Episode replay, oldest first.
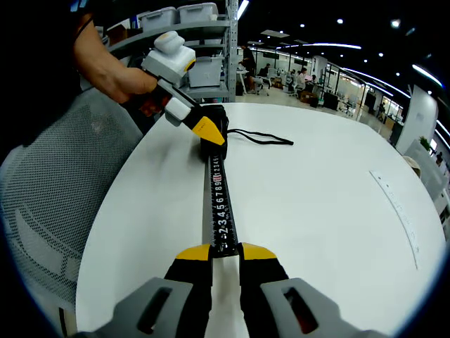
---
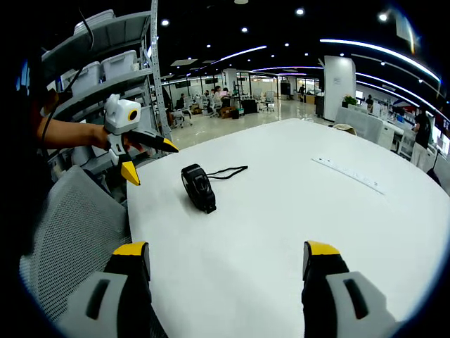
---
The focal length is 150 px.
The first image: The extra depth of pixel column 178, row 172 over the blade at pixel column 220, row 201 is 8.6cm.
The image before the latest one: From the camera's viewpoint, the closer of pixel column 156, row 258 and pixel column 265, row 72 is pixel column 156, row 258.
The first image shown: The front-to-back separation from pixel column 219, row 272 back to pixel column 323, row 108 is 362.3cm.
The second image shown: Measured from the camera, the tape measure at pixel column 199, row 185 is 29.8cm away.
